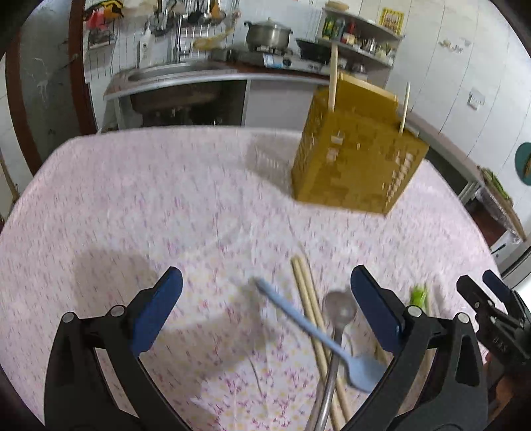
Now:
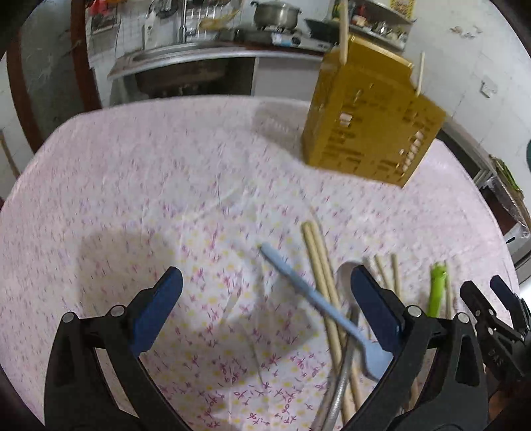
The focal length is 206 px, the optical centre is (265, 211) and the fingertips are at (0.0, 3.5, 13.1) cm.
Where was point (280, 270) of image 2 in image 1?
[273, 300]
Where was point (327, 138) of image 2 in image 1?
[315, 177]
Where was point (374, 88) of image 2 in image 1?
[359, 129]
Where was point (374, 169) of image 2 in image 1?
[358, 202]
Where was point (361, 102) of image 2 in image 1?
[346, 143]
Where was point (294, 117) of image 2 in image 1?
[284, 151]
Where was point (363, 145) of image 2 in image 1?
[348, 181]
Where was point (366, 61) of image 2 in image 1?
[353, 100]
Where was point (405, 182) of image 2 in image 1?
[389, 210]
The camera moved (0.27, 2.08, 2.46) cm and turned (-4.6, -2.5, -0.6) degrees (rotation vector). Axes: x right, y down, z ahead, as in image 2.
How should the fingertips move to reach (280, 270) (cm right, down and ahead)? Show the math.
Same point in image 1: (273, 300)
Lens distortion: too large to triangulate
Estimated depth: about 15.4 cm
Right of the camera: about 1.2 cm
Down from the camera: about 4.6 cm
Offset = (right, down, depth) - fingertips = (1.2, 4.6, 15.4) - (0.0, 3.5, 13.1) = (1.2, 1.1, 2.3) cm
If I closed now, would that point be between the fingertips? no
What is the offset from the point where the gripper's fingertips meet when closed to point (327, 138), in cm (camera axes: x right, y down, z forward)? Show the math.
Same point in image 1: (315, 177)
Lens distortion: too large to triangulate
Estimated depth: about 20.4 cm
Right of the camera: about 6.7 cm
Down from the camera: about -7.8 cm
Offset = (right, down, depth) - fingertips = (6.7, -7.8, 20.4) - (0.0, 3.5, 13.1) = (6.7, -11.3, 7.3) cm
If I closed now, would that point be between the fingertips? no
